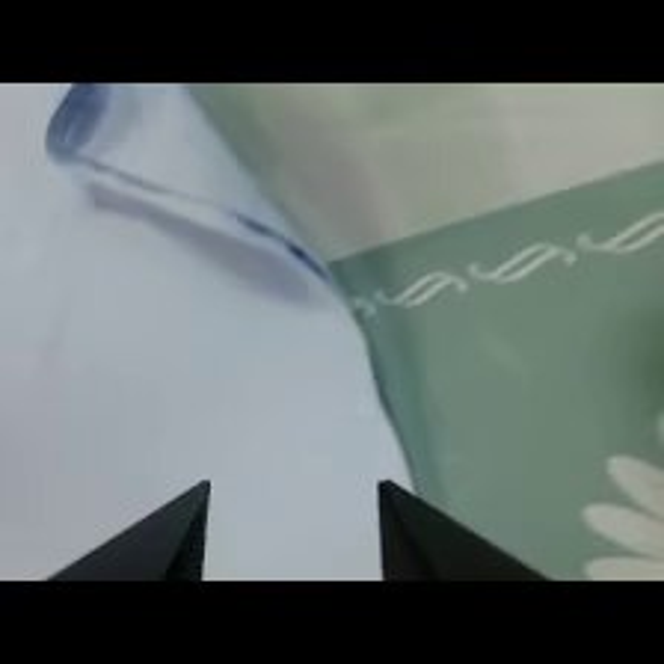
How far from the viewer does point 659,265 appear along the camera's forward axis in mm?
207

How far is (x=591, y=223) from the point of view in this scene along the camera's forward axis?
21.3cm

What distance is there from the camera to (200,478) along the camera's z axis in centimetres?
32.0

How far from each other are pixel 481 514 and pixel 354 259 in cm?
10.7

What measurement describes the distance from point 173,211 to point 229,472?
0.118 m

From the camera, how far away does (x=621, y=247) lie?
210 millimetres

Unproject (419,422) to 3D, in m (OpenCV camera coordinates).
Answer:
(0.050, 0.020, 0.258)

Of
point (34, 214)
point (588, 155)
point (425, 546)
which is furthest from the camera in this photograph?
point (34, 214)

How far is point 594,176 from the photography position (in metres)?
0.208

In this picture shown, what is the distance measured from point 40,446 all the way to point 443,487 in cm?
22.2

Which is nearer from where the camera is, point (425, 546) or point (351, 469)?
point (425, 546)

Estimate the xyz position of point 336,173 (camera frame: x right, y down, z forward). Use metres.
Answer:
(0.017, -0.071, 0.247)

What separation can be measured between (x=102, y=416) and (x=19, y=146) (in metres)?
0.132

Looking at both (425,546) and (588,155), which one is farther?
(588,155)

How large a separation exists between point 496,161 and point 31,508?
1.009 feet

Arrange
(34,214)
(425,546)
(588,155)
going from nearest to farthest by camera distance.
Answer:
(425,546) < (588,155) < (34,214)

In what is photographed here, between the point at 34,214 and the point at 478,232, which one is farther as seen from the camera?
the point at 34,214

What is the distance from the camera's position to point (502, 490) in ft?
0.814

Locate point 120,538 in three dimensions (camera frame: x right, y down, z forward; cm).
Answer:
(-3.7, 3.7, 15.0)

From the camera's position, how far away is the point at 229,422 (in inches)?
11.88

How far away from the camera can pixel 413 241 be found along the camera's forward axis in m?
0.240

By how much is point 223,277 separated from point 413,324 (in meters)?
0.083

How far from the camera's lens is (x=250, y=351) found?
0.938 feet
